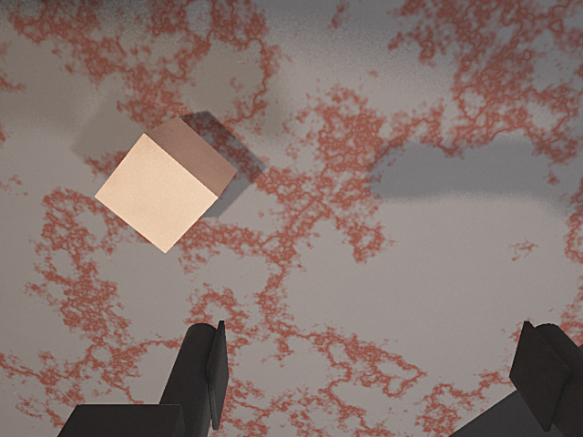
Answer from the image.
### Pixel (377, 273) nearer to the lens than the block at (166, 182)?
no

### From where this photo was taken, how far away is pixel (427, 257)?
About 0.225 m from the camera.

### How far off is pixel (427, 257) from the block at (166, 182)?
Somewhere around 0.147 m.

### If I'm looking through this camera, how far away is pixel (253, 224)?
0.226 m from the camera.

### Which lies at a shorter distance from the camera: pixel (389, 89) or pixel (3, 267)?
Pixel (389, 89) is closer.

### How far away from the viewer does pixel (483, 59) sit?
About 0.181 m.

